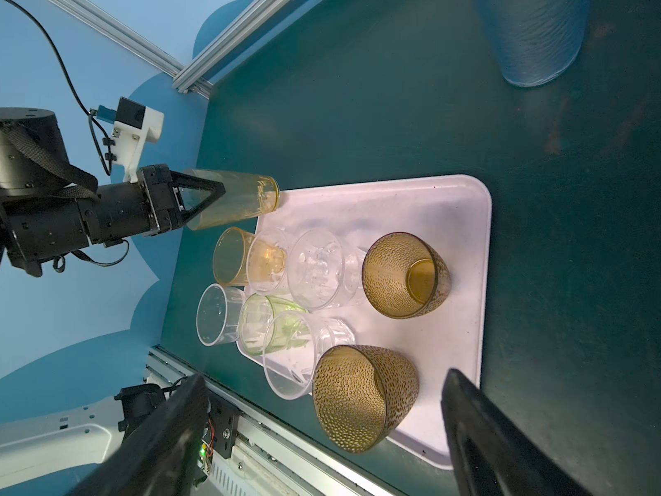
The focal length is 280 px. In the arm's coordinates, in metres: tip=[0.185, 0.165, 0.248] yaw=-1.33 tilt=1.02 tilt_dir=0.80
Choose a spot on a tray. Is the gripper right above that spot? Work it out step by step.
Tray: at (441, 207)
Spot straight below the gripper: (478, 350)
Offset right in the picture: about -0.013 m
Offset up in the picture: about 0.143 m
Picture right, in the arm's axes = (cos(yaw), sin(yaw)) = (cos(-1.33), sin(-1.33)) = (0.238, -0.971)
Picture up, in the arm's axes = (-sin(yaw), cos(yaw)) = (0.971, 0.238)
Move = offset right * picture right + offset up * picture up = -0.013 * (0.238, -0.971) + 0.143 * (0.971, 0.238) = (0.136, 0.047) m
Goal = tip + move = (0.185, 0.165) + (0.136, 0.047) = (0.321, 0.212) m
Length of the move = sqrt(0.136^2 + 0.047^2) = 0.144 m
Lined up (within 0.02 m)? 0.144 >= 0.02, so no
